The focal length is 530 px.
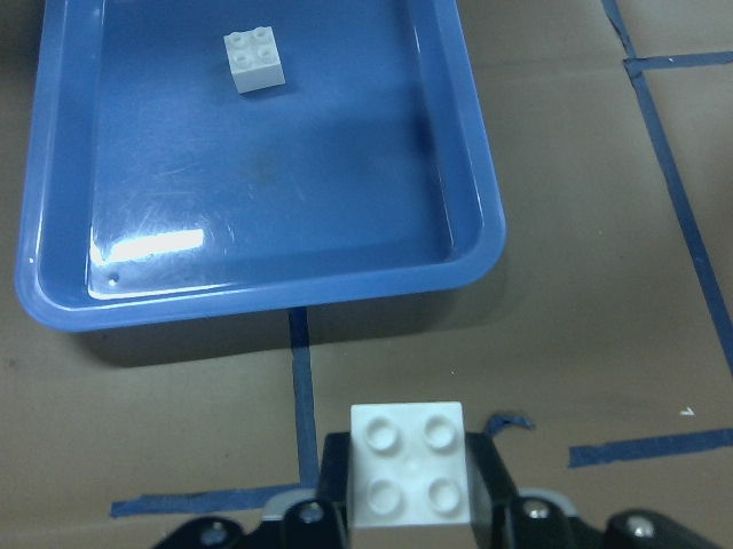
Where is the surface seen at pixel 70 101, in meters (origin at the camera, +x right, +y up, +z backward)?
(-0.189, 0.110, -0.336)

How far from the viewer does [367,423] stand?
148 millimetres

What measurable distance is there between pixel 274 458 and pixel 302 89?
0.761ft

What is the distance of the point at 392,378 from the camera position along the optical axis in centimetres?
29.0

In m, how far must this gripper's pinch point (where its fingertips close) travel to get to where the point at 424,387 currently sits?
0.129

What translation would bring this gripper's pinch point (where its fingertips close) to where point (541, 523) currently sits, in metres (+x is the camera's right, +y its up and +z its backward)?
(0.023, 0.007, 0.053)

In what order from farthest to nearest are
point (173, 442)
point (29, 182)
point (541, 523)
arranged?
point (29, 182), point (173, 442), point (541, 523)

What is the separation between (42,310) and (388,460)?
21.6 cm

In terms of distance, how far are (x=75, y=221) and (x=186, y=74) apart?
0.407ft

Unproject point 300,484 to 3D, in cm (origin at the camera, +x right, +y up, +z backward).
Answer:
(-3.5, -10.7, -27.2)

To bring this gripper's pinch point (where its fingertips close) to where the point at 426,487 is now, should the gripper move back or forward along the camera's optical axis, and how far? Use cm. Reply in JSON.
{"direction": "back", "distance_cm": 1.9}

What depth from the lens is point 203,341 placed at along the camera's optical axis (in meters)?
0.297

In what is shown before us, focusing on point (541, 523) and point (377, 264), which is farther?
point (377, 264)

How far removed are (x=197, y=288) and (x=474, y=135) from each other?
182 mm

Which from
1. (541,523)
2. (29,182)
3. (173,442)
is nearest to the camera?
(541,523)

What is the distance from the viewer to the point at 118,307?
274 mm

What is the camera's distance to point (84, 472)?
0.275 meters

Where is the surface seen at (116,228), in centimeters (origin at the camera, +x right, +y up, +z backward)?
(-15.2, 2.8, -32.1)

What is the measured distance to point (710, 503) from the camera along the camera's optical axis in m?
0.267

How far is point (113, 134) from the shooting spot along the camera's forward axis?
0.345m

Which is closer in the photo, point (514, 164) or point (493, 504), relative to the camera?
point (493, 504)

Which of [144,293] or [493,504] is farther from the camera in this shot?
[144,293]

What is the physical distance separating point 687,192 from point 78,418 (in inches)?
14.81

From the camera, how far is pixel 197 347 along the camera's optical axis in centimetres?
29.6

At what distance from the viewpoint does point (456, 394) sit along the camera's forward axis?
28.7 centimetres

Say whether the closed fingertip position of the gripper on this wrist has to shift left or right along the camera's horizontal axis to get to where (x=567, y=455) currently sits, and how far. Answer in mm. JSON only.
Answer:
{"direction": "right", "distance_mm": 91}

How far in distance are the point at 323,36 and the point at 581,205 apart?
8.17 inches
